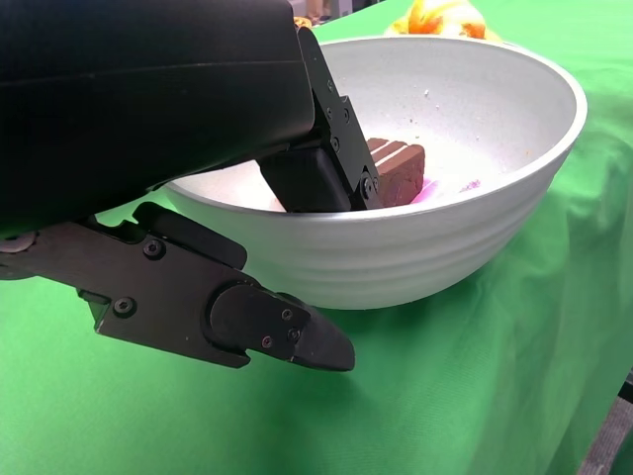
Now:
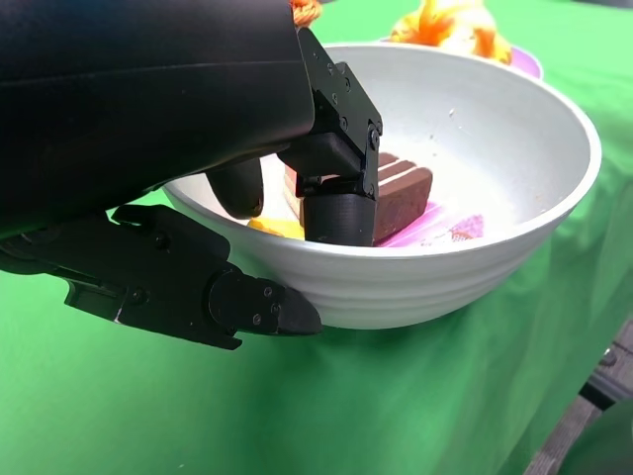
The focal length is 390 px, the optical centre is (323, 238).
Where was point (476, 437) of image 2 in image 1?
[512, 436]
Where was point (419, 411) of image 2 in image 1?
[446, 404]
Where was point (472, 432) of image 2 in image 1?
[507, 430]
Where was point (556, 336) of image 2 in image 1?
[586, 327]
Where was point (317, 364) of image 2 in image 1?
hidden
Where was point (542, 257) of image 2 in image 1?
[560, 239]
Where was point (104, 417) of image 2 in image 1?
[115, 436]
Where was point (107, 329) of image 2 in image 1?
[116, 347]
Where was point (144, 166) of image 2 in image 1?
on the gripper
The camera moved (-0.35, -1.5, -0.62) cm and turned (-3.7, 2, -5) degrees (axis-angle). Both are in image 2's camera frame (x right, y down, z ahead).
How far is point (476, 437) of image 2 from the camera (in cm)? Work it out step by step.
In image 1: (512, 436)
Lens distortion: small
Without the rotation = (512, 436) rotated by (3.7, -2, 5) degrees = (474, 417)
Shift in y = 417 - 437 = -20 px
Pixels from centre = 417 - 238 = 179 px
Depth = (focal length × move down - pixels from centre × move ahead) / shift = (390 × (-1.5) - 179 × (-0.62)) / (-20) = (-585 - (-110.98)) / (-20) = -474.02 / (-20) = 23.7 cm
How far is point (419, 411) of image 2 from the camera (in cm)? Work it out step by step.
In image 1: (446, 404)
Lens distortion: small
Without the rotation = (446, 404) rotated by (3.7, -2, 5) degrees = (415, 383)
Shift in y = 383 - 411 = -28 px
Pixels from centre = 383 - 238 = 145 px
Depth = (focal length × move down - pixels from centre × move ahead) / shift = (390 × (-1.5) - 145 × (-0.62)) / (-28) = (-585 - (-89.9)) / (-28) = -495.1 / (-28) = 17.7 cm
